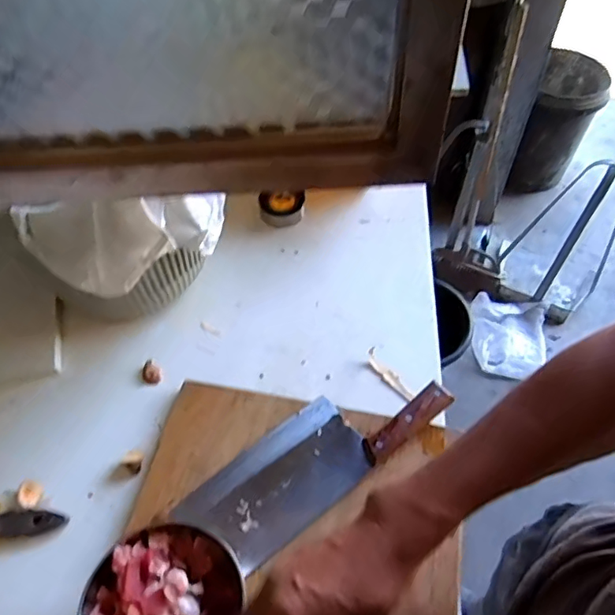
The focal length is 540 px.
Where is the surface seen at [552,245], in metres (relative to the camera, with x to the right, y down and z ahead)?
(0.808, -0.204, 1.779)

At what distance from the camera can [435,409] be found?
1.957 ft

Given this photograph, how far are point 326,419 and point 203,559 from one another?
187mm

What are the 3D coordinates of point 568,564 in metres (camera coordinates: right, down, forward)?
(0.202, 0.200, 0.418)

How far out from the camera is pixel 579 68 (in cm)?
191.1

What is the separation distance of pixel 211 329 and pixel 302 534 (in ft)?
0.939

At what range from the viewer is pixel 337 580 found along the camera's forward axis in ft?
1.190

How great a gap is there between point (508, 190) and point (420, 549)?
1.869m

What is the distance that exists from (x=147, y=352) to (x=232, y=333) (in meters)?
0.113

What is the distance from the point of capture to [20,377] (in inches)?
26.95

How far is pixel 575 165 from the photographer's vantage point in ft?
7.278

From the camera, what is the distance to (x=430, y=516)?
0.370m

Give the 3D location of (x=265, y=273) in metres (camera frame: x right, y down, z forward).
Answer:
(-0.057, -0.045, 0.730)

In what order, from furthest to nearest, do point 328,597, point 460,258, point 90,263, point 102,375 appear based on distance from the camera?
1. point 460,258
2. point 102,375
3. point 90,263
4. point 328,597

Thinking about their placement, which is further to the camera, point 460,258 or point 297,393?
point 460,258

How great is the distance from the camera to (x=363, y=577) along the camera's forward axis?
36.2 cm

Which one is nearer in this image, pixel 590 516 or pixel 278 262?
pixel 590 516

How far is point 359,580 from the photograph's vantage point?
0.361m

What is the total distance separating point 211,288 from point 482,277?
1165 millimetres

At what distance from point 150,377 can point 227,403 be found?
0.111 metres

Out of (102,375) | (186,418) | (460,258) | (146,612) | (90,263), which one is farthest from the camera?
(460,258)

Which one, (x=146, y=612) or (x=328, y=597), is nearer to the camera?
(x=328, y=597)

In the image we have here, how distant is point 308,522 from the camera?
1.799ft
